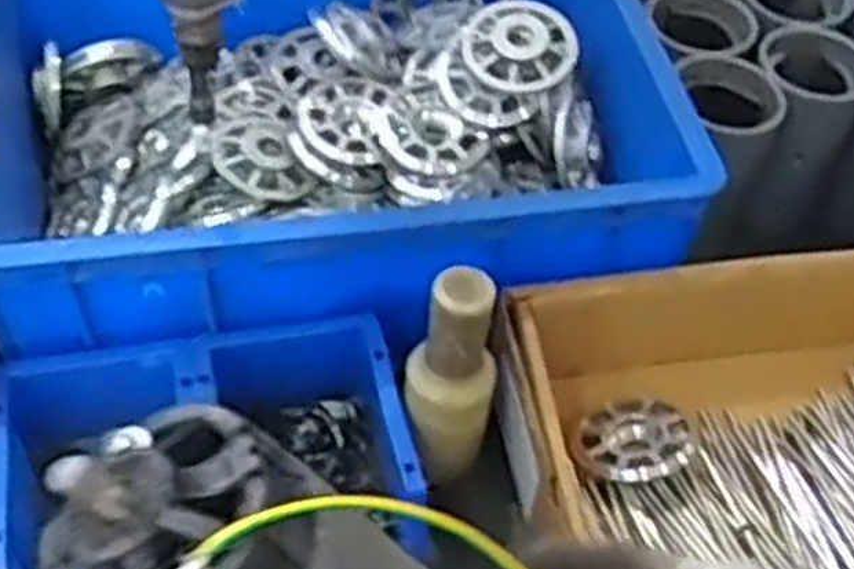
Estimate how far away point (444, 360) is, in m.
0.56
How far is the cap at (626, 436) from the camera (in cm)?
62.8
